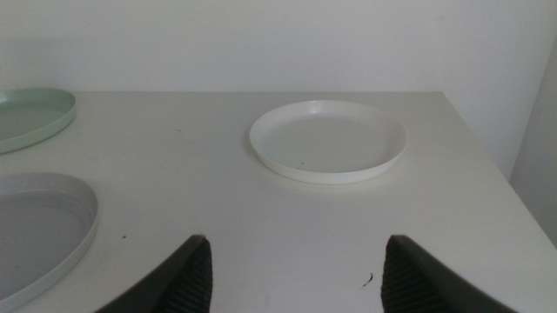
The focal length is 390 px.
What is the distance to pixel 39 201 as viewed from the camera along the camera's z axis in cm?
39.5

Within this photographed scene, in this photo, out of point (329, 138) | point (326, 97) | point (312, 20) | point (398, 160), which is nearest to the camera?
point (398, 160)

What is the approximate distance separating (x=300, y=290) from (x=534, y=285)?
0.172m

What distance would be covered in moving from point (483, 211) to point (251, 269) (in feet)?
0.717

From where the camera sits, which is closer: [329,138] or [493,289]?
[493,289]

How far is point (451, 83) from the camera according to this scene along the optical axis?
0.607 meters

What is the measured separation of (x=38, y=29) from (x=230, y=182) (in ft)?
1.414

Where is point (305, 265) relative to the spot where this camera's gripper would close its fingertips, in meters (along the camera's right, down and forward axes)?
(0.015, 0.056, 0.195)

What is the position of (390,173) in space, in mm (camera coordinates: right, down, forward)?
(120, 19, 424)

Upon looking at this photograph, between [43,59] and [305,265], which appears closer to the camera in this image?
[305,265]

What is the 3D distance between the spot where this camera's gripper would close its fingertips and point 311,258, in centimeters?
20.9

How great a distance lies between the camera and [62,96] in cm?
61.1

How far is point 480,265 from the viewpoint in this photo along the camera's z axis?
0.308m

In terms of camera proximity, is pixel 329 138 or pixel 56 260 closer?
pixel 56 260

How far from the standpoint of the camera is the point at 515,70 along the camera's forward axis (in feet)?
1.929

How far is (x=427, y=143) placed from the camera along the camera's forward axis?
1.564 ft

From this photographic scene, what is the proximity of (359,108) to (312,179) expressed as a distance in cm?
17.1

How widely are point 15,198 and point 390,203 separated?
0.373 m

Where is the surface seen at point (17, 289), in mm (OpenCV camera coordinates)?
(-197, 102, 298)

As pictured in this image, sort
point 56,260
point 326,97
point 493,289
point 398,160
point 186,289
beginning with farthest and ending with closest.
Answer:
point 326,97 > point 398,160 > point 56,260 > point 493,289 > point 186,289

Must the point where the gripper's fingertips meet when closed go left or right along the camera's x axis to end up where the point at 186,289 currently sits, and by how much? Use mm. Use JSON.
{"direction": "left", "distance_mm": 28}

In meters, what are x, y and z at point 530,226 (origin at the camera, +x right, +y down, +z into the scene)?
(0.219, 0.062, 0.344)

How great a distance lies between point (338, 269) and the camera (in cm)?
30.8

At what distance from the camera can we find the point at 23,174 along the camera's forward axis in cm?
41.9

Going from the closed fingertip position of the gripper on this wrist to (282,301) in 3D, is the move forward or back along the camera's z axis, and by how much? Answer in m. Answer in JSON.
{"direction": "forward", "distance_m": 0.167}

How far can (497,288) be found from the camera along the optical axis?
0.289 metres

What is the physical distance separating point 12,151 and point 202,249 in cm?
49.5
